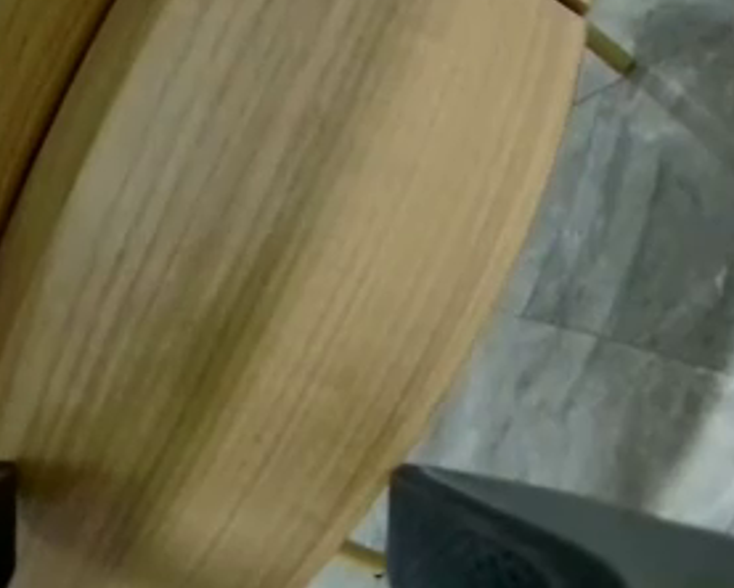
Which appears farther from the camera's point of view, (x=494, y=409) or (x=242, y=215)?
(x=494, y=409)

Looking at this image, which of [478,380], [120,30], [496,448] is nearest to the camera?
[120,30]

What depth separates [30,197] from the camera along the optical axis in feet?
0.183

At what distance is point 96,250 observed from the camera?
60 mm

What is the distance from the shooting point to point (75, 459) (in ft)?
0.207

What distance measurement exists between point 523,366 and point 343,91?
567 mm

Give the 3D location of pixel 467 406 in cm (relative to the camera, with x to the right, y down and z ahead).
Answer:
(14.3, 15.2, 58.4)

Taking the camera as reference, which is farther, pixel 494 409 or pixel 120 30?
pixel 494 409

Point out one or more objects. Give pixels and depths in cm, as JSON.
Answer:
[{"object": "drawer", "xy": [308, 207], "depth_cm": 6.7}]

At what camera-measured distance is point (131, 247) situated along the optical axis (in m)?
0.061

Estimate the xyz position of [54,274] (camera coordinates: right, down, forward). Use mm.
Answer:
(-57, -3, 58)

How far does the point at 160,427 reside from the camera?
66mm

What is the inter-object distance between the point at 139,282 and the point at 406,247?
4.7cm

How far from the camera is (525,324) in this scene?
59.6 centimetres

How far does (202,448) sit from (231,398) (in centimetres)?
1.2

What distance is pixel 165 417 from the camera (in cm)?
6.6

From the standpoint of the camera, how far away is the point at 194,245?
0.064 meters
